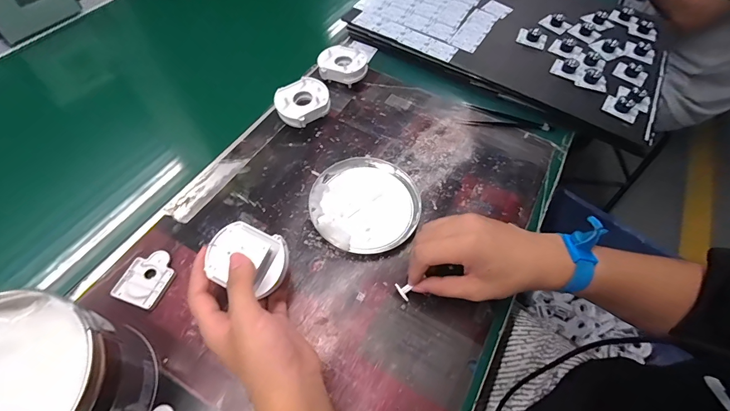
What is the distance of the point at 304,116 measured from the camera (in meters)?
0.462

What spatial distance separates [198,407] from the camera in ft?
1.029

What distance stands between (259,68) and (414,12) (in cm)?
52.4

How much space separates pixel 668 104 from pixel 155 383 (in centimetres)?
116.3

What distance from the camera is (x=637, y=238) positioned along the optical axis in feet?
3.090

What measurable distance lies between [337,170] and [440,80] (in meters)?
0.238

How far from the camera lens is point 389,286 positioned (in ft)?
1.248

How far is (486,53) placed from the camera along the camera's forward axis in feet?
1.855

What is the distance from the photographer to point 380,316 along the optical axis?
1.197 ft

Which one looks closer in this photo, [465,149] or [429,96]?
[465,149]

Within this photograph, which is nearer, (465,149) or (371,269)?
(371,269)

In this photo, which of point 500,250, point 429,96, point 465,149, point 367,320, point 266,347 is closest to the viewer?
point 266,347

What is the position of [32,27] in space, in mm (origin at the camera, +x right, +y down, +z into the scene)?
(-512, -274, 553)

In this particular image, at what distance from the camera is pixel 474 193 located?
1.479 feet

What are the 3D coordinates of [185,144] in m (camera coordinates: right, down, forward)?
(-0.485, -0.167, 0.972)

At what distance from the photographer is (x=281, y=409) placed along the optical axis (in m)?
0.255

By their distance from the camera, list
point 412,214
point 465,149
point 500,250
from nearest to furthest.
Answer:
point 500,250, point 412,214, point 465,149

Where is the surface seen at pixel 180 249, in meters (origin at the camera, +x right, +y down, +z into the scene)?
(-0.196, 0.047, 0.382)

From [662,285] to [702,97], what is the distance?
2.634 ft

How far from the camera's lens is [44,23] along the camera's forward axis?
0.563 metres

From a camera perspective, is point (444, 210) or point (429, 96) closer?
point (444, 210)

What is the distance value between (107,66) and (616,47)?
962mm

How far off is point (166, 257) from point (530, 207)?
422 millimetres
